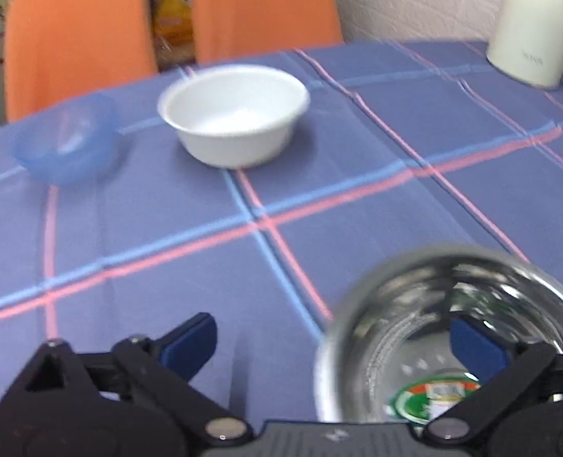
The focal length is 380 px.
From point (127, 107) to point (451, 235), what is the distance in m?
0.337

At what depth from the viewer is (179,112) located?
29.1 cm

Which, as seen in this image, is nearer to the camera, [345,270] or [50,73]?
[345,270]

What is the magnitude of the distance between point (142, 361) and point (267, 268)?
0.144 m

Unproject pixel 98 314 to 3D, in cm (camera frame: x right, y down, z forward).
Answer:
(-11.0, 5.0, 20.3)

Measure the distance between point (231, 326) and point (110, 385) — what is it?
0.112 metres

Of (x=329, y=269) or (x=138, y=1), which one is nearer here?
(x=329, y=269)

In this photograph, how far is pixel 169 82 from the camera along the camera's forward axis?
406 mm

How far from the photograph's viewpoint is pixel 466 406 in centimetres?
6.4

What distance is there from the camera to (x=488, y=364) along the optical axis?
0.325 feet

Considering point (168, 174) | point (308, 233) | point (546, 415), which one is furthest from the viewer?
point (168, 174)

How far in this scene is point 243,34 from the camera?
2.655 ft

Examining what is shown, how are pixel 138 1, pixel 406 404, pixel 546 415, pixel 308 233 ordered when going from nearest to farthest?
pixel 546 415
pixel 406 404
pixel 308 233
pixel 138 1

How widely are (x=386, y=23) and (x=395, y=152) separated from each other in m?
0.774

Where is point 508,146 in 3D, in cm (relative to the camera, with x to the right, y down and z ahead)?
(22.1, -8.2, 32.0)

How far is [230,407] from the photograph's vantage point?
16.8 centimetres

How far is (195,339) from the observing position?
4.78 inches

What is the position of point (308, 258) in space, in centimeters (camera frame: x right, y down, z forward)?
(1.6, 1.9, 23.2)

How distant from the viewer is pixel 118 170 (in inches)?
11.63

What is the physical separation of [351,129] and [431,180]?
9.0 cm

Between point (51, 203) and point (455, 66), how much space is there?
511 mm

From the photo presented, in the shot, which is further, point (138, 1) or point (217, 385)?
point (138, 1)

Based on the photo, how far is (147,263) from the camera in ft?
0.751
